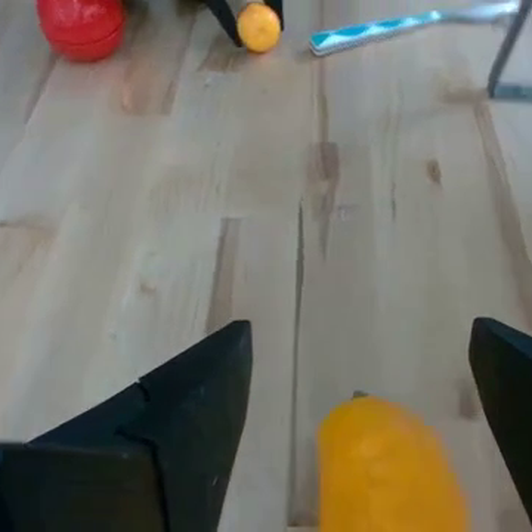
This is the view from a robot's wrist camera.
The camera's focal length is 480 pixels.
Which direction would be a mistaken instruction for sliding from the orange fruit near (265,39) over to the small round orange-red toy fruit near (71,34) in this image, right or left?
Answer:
Right
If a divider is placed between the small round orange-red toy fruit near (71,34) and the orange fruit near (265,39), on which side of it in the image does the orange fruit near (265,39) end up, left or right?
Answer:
Right
